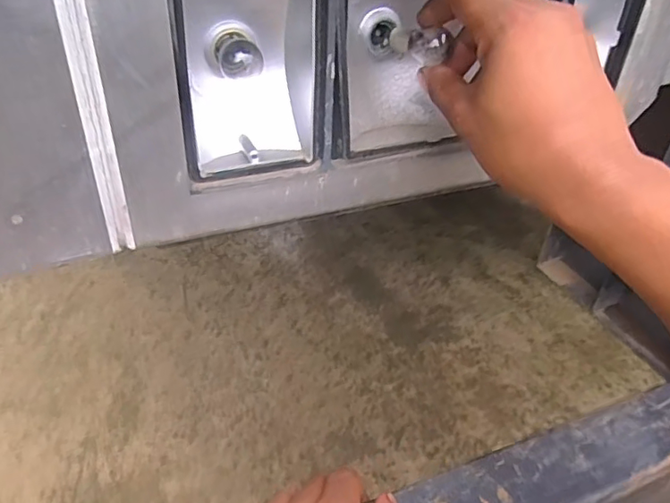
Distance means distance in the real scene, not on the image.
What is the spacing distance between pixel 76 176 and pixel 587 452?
382 millimetres

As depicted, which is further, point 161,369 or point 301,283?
point 301,283

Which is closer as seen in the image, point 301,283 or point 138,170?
point 138,170

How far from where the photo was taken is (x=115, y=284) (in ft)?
4.052

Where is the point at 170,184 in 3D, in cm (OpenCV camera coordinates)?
(-9.0, -3.7, 30.3)

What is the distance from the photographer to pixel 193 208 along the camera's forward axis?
1.042 feet

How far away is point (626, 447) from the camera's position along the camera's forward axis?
0.404m

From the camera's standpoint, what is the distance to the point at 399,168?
0.365 meters

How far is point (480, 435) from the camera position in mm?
992

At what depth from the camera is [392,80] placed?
1.257 feet

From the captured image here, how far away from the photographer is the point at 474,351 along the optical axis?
1.155 metres

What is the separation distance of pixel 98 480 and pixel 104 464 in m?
0.027

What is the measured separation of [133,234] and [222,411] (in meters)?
0.755

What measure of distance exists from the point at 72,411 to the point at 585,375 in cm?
96.9

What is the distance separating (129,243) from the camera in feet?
1.030

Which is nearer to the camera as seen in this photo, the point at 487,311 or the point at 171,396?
the point at 171,396

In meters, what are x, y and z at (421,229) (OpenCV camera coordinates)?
(0.227, -0.057, 1.445)

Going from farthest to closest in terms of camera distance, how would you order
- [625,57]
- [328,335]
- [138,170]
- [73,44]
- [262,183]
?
[328,335] → [625,57] → [262,183] → [138,170] → [73,44]

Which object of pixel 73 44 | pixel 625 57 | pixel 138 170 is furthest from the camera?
pixel 625 57

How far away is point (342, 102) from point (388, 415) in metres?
0.803

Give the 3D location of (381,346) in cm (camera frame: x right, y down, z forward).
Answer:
(9.6, 19.7, 114.4)

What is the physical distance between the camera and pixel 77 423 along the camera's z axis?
37.78 inches

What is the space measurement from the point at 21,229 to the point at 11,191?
0.86 inches
